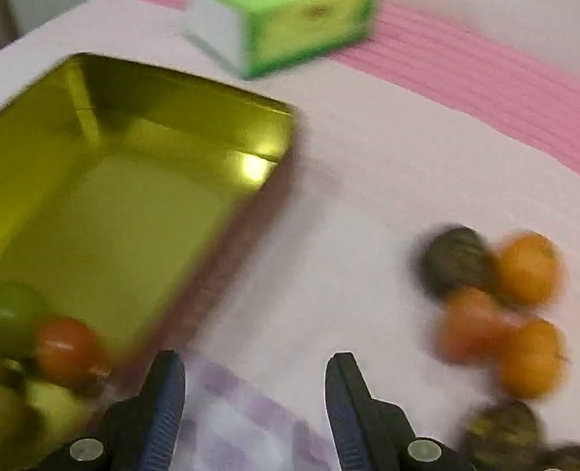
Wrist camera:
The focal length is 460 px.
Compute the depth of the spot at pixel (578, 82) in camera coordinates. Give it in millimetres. Approximately 358mm.
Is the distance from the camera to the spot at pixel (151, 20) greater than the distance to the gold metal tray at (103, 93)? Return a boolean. true
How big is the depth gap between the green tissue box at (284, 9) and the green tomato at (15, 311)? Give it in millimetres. Depth difference is 124mm.
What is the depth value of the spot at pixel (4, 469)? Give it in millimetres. That's 154mm.
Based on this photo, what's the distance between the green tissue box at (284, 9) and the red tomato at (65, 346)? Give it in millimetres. roughly 259mm
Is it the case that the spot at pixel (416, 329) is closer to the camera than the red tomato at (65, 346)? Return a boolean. false
